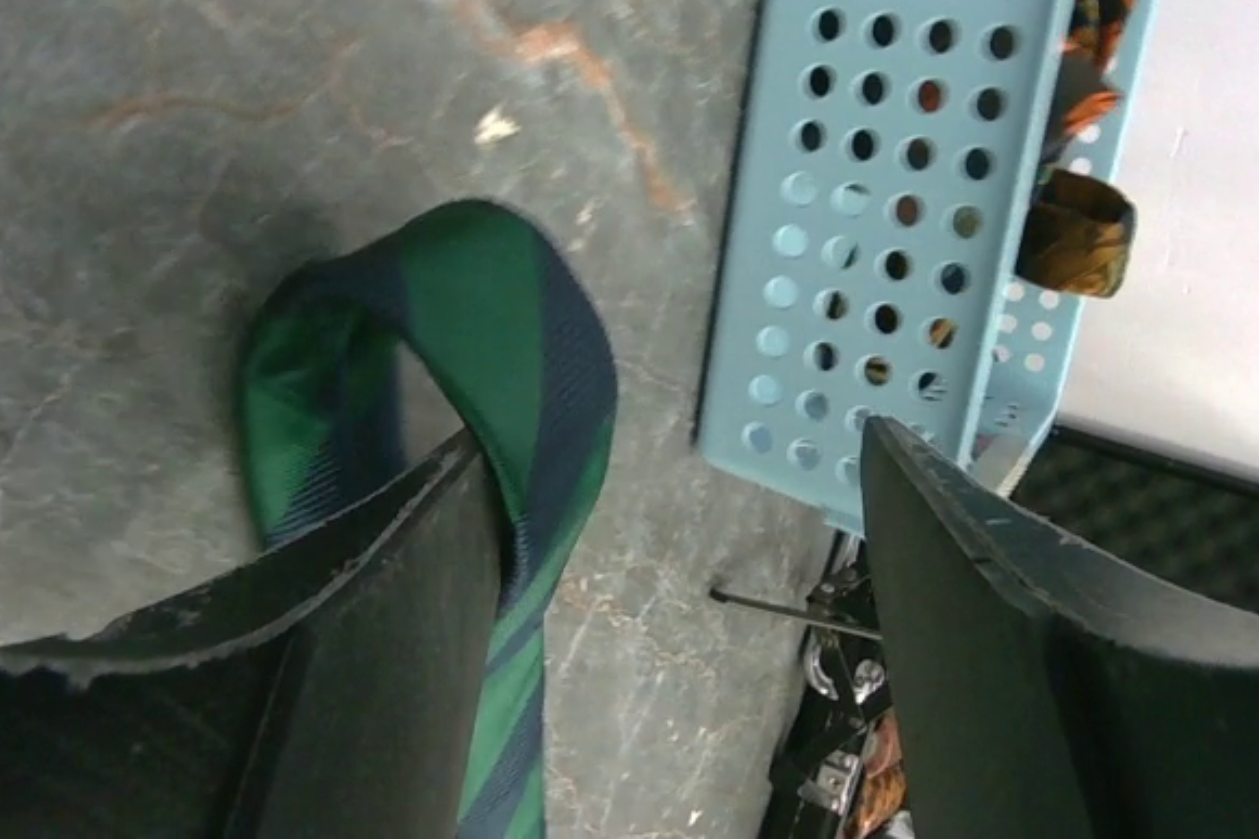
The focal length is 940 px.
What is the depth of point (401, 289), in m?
0.129
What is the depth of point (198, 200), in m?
0.133
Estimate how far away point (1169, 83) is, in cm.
47.7
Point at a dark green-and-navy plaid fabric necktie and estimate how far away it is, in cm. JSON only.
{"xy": [462, 291], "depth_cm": 13.1}
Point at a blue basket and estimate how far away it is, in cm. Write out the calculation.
Position in the image: (876, 317)
Endpoints: (744, 131), (1034, 173)
Span in the image = sqrt((1034 - 744)^2 + (173 - 131)^2) = 293 px
Actual span: about 8.1 cm
Distance = focal length * actual span / span in the image = 940 * 8.1 / 293 = 26.0 cm
